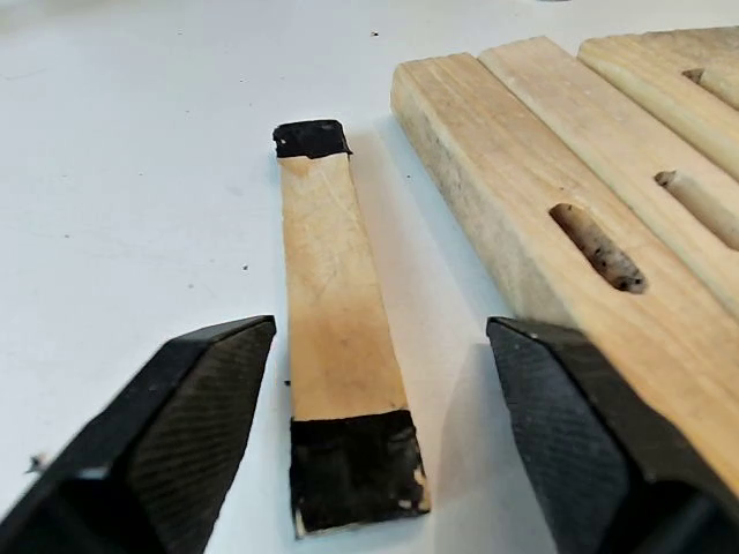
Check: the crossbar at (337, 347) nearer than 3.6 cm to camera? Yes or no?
no
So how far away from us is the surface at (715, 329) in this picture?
7.3 cm
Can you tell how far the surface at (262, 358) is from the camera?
8.5 cm
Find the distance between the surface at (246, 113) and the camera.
15.3 cm
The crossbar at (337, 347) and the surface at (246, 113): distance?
12.5 cm
